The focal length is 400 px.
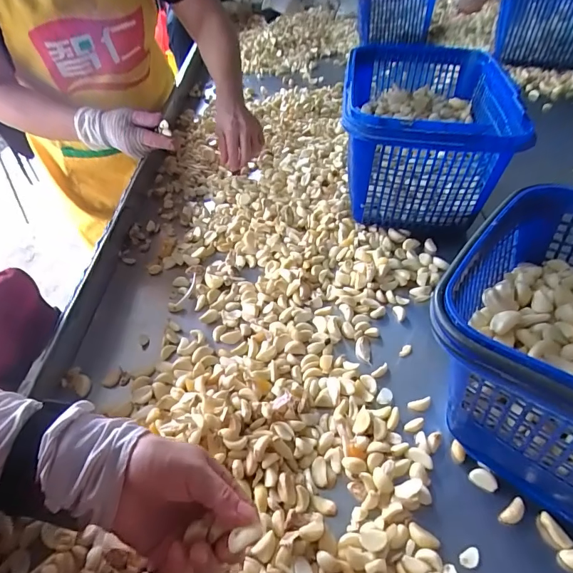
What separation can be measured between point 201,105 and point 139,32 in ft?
0.882

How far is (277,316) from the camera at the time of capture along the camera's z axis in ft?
1.690

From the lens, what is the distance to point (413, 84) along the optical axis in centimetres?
72.3

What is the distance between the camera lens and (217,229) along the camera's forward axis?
0.648 metres

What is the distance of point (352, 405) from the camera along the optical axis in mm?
421

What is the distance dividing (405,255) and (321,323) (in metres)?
0.169

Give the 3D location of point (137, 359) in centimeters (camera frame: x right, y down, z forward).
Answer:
(-18.8, 9.2, 50.1)

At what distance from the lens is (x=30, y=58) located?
2.305ft

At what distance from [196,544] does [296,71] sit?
116.0 centimetres

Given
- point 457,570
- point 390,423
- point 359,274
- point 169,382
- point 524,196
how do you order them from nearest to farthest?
point 457,570
point 524,196
point 390,423
point 169,382
point 359,274

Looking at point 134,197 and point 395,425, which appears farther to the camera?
point 134,197

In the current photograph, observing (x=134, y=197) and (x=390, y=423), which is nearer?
(x=390, y=423)

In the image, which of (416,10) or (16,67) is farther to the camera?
(416,10)

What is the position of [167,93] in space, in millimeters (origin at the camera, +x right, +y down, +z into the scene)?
(-242, -393, 808)

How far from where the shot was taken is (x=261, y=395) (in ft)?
1.422

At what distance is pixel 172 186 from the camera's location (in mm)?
773

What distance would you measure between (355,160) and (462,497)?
1.316 feet

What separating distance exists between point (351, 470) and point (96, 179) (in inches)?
32.93

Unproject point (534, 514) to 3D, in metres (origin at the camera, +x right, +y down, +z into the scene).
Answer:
(0.214, 0.197, 0.342)

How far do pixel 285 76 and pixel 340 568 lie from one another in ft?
3.566

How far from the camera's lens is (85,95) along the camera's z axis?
0.748 m

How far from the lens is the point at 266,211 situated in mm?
648

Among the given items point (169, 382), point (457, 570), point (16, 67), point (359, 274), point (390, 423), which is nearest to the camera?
point (457, 570)
